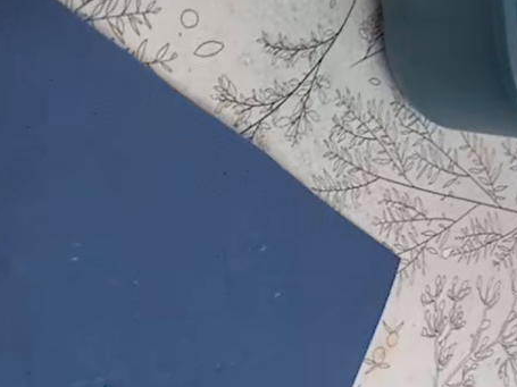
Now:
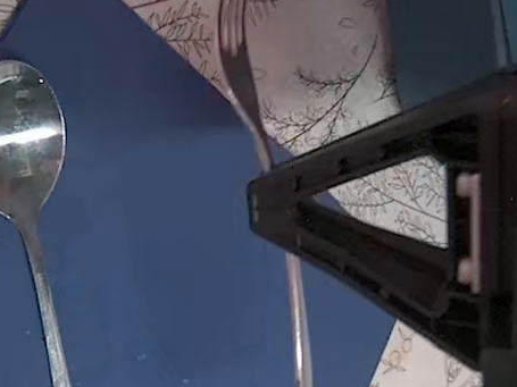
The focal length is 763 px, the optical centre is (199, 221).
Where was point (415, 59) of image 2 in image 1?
[405, 15]
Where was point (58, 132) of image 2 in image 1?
out of view
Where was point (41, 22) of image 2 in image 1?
out of view
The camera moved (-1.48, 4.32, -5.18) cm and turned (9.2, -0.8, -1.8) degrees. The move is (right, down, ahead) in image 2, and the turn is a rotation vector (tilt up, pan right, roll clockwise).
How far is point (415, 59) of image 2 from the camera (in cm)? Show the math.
Same point in image 1: (405, 15)
Lens distortion: small, but non-square pixels can throw off triangulation
Depth by eye: about 32.6 cm
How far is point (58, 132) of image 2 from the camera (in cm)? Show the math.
Same point in image 1: out of view, so can't triangulate
Depth by eye: about 24.7 cm
